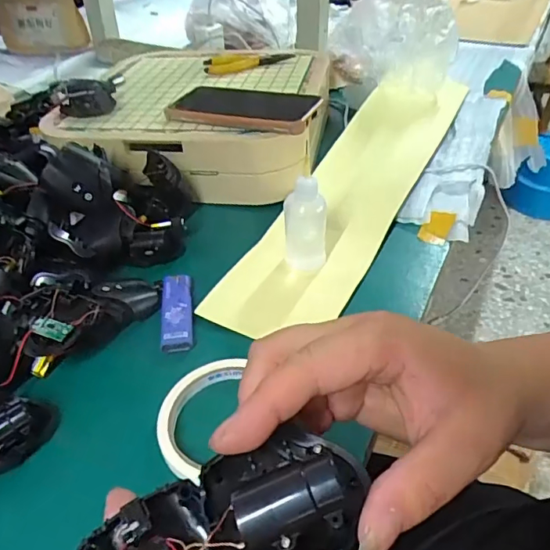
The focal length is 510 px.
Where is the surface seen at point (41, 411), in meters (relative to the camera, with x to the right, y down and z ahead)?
(-0.157, 0.091, 0.340)

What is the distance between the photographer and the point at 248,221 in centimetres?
53.2

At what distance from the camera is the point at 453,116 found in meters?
0.681

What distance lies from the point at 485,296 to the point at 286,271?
1.204 metres

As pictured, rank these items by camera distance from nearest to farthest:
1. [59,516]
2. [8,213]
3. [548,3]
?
[59,516] → [8,213] → [548,3]

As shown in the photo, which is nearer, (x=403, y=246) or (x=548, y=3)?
(x=403, y=246)

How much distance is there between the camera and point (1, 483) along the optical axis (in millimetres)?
309

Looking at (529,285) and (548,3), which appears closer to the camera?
(548,3)

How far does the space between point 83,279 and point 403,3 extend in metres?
0.524

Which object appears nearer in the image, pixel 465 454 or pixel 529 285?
pixel 465 454

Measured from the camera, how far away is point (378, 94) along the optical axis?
63.7 centimetres

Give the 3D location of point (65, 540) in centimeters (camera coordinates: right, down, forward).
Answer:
(-11.9, 15.1, 28.9)

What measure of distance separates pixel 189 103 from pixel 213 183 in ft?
0.352

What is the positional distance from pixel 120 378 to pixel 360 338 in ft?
0.736

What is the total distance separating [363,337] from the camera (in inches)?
7.95

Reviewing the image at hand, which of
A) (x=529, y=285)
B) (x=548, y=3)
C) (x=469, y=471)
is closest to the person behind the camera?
(x=469, y=471)

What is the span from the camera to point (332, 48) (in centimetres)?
71.1

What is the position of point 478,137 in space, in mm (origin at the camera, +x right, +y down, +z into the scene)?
(258, -175, 645)

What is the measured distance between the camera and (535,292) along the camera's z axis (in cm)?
148.8

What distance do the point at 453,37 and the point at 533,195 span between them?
1208 millimetres

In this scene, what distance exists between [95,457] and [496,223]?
1.708 m

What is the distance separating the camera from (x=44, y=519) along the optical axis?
297mm

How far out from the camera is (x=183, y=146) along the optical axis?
50.8 centimetres
